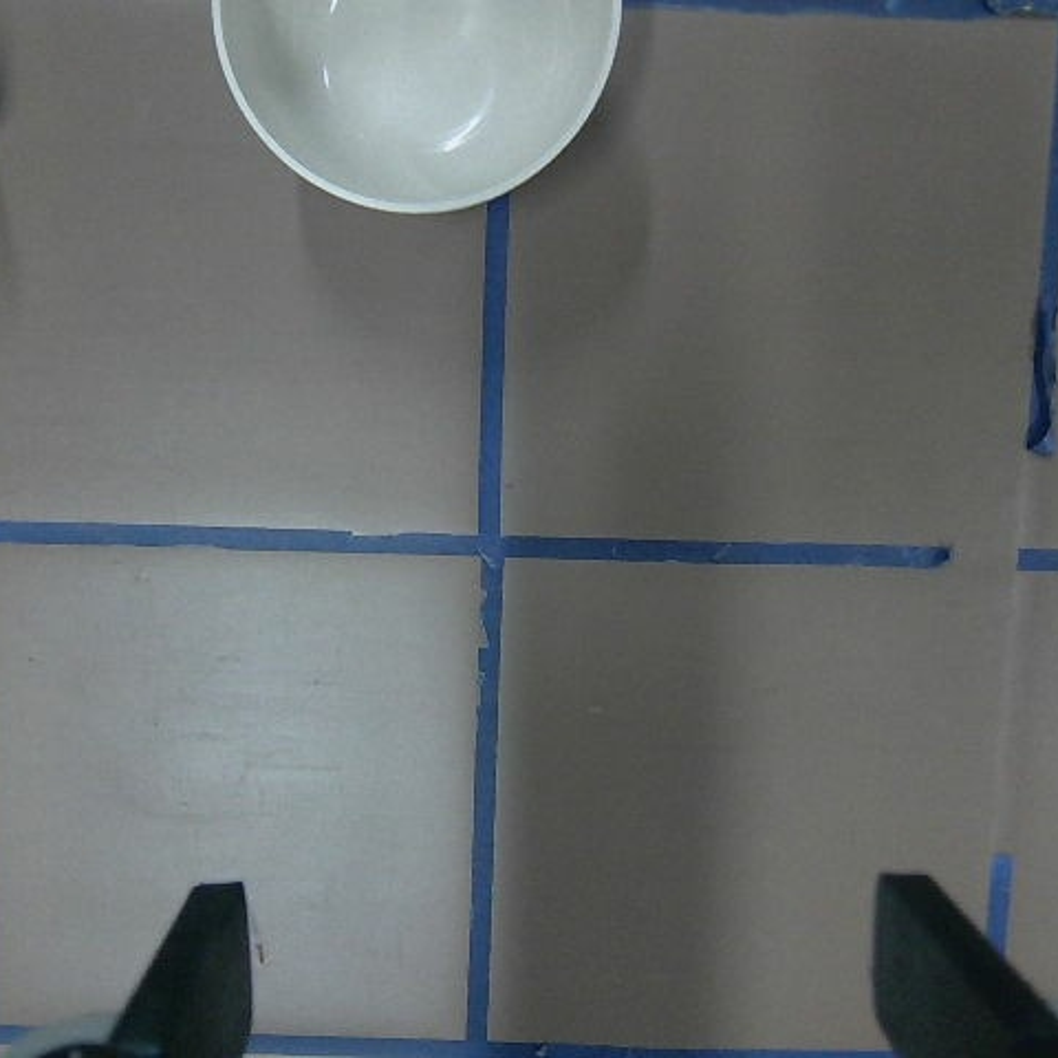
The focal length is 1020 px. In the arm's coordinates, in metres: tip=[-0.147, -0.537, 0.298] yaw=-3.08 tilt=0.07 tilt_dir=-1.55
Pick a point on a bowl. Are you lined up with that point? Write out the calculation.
Bowl: at (404, 104)
Where the gripper would land: (507, 633)
Gap right in the picture ≈ -0.040 m
Gap up in the picture ≈ 0.230 m
Picture right, in the arm's axes = (cos(yaw), sin(yaw)) = (cos(-3.08), sin(-3.08)) = (-0.998, -0.062)
Picture up, in the arm's axes = (-sin(yaw), cos(yaw)) = (0.062, -0.998)
Move = gap right * picture right + gap up * picture up = -0.040 * (-0.998, -0.062) + 0.230 * (0.062, -0.998) = (0.054, -0.227) m
Target = tip + move = (-0.147, -0.537) + (0.054, -0.227) = (-0.093, -0.764) m
Distance to move = sqrt(0.054^2 + (-0.227)^2) = 0.233 m
Lined up (within 0.02 m)? 0.233 >= 0.02, so no
